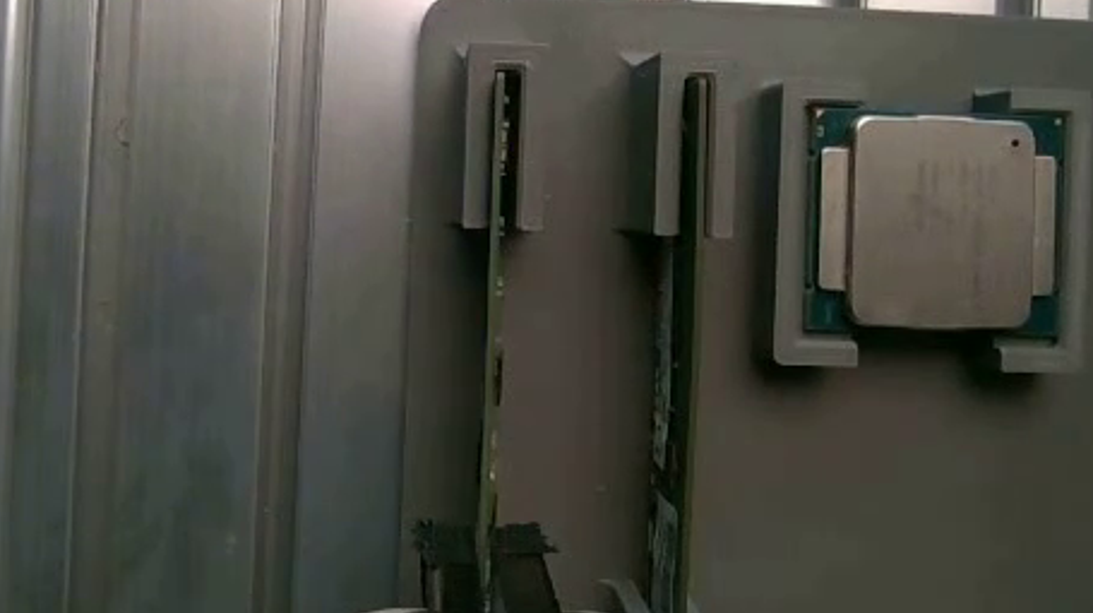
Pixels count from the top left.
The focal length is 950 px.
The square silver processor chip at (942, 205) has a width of 1.5 inches.
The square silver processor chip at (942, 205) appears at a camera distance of 7.6 inches.
